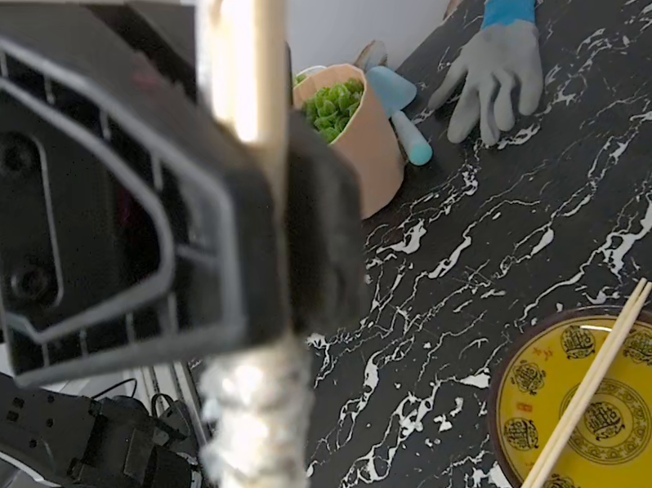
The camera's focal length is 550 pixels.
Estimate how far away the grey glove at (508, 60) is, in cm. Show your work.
Real size ≈ 17.0 cm
Edge pixels: (461, 141), (535, 15)
Size in pixels = √((535 − 461)² + (141 − 15)²) = 146 px
Depth = focal length × real size / size in pixels = 550 × 17.0 / 146 = 64.0 cm
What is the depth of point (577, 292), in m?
0.435
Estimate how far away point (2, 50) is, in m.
0.087
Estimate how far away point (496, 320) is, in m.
0.466
